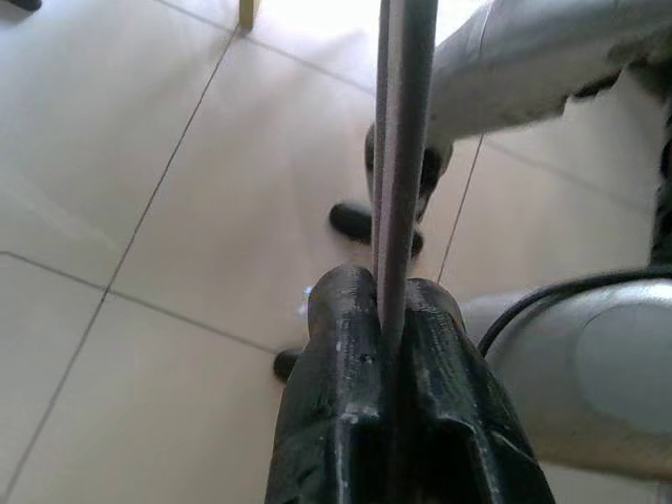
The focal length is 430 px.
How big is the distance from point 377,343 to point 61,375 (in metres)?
0.761

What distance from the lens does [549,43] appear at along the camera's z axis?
0.254m

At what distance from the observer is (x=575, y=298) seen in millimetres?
201

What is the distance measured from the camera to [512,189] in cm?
83.8

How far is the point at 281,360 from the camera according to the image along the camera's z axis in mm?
681

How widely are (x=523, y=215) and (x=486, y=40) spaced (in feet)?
1.998

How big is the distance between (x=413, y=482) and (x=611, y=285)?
174 mm

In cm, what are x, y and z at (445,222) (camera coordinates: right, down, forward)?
(20.4, -5.6, 81.3)

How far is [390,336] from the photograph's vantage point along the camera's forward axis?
2.72 inches

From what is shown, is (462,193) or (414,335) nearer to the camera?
(414,335)

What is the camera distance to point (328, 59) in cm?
82.1

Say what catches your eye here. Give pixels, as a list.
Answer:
- hanger (400, 158)

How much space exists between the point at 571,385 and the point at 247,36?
82.8 cm

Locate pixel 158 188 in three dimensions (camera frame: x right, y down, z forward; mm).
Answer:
(-319, -110, 736)

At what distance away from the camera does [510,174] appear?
0.841 meters

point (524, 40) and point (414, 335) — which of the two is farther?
point (524, 40)

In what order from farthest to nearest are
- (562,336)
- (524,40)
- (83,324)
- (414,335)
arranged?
(83,324), (524,40), (562,336), (414,335)

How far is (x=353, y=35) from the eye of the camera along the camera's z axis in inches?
32.93
